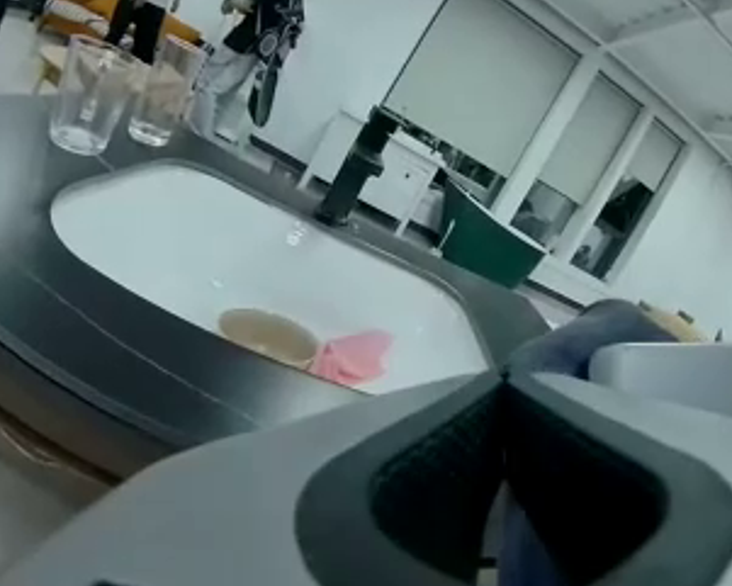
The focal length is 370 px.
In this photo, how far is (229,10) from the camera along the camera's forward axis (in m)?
2.089

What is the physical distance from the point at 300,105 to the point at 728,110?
14.665 ft

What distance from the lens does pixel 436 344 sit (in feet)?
1.359

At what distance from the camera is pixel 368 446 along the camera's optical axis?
91 millimetres

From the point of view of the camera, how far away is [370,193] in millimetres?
3143

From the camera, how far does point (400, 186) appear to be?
10.132 feet

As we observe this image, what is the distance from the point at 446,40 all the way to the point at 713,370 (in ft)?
12.649

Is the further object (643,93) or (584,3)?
(643,93)

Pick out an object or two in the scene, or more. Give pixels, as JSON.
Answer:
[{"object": "pink cloth", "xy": [351, 358]}, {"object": "bowl", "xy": [271, 339]}, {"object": "sink", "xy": [147, 222]}, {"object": "glasses", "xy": [96, 98]}]

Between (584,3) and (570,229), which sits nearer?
(584,3)

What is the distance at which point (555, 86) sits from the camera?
3.069 metres

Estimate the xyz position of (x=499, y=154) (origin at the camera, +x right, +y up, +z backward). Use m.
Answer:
(1.352, 1.432, -3.467)

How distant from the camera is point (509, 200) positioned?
356.1cm

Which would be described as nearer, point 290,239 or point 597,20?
point 290,239

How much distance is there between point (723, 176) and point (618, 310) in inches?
211.21

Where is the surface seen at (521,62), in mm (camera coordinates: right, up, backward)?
(1477, 2335, -2999)

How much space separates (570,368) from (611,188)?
167.52 inches

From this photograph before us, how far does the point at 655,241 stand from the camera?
11.549 feet
